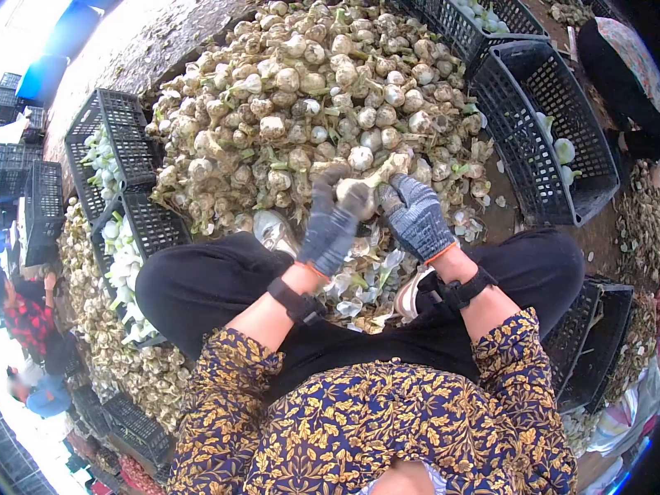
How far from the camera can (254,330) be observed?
10.99 inches

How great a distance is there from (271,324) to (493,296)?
0.272 meters

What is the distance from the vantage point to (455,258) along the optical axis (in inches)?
10.65

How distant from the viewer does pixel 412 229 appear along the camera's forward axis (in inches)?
10.91

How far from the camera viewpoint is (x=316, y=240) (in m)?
0.298

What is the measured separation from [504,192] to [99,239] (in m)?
1.293

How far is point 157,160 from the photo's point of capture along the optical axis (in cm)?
72.1

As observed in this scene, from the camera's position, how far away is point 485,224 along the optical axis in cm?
62.3

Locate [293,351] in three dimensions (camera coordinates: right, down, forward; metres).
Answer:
(-0.055, 0.161, 0.368)

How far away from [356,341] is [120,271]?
0.692 m

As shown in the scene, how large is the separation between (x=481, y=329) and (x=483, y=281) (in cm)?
6.0

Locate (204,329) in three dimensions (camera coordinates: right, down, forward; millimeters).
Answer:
(-159, 106, 283)

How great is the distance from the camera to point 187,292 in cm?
27.0

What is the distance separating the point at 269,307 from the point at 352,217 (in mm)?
142

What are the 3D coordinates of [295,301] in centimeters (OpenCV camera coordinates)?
(-4.1, 6.5, 29.6)

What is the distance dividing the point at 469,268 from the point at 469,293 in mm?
30

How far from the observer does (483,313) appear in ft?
0.848

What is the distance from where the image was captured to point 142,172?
0.631m
